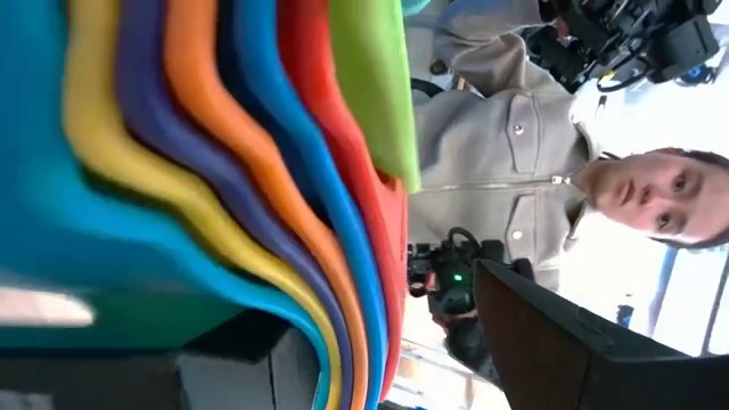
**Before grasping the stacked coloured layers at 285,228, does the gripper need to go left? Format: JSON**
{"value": true}

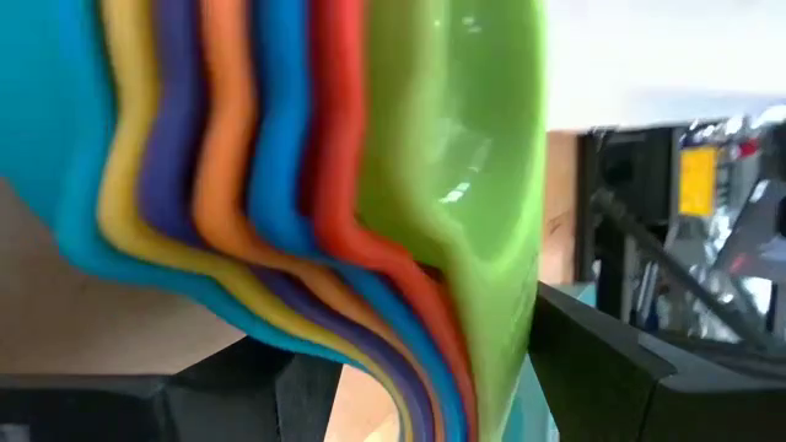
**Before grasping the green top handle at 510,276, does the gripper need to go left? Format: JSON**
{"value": false}

